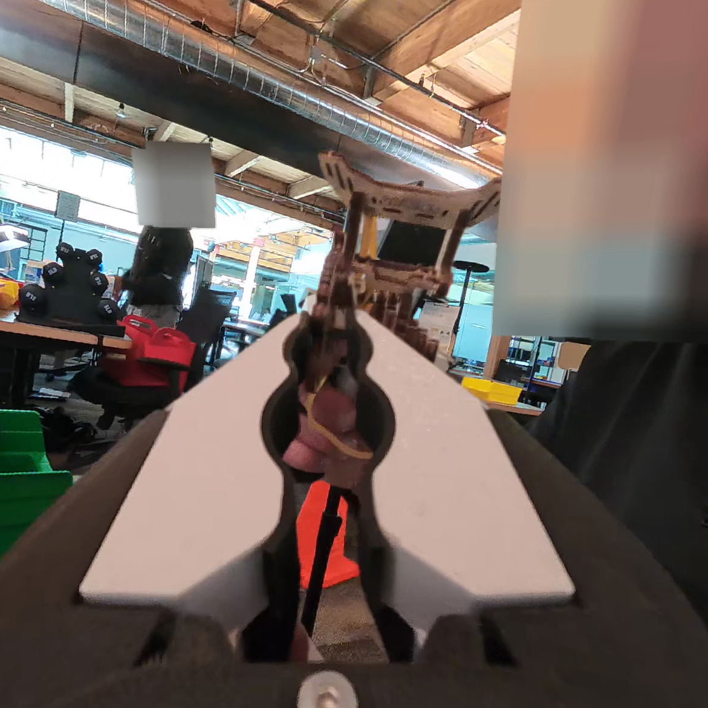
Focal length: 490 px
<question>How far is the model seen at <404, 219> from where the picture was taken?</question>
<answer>Estimated at 6 inches.</answer>
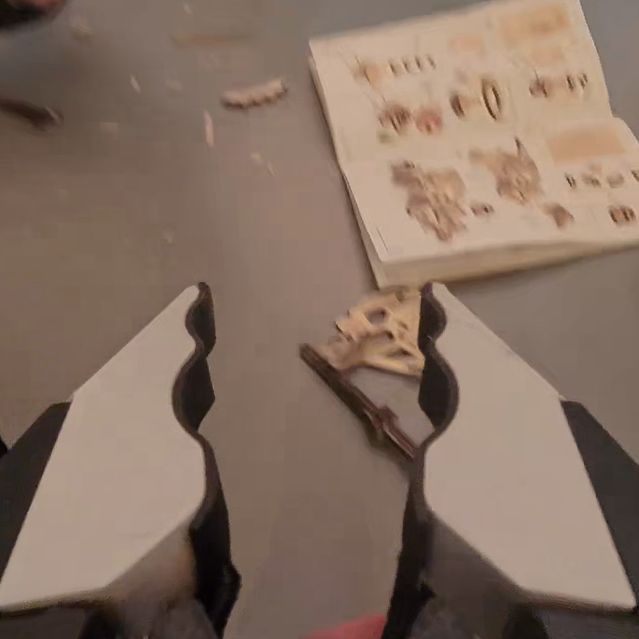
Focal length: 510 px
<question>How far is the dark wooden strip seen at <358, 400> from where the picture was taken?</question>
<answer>Estimated at 9 inches.</answer>
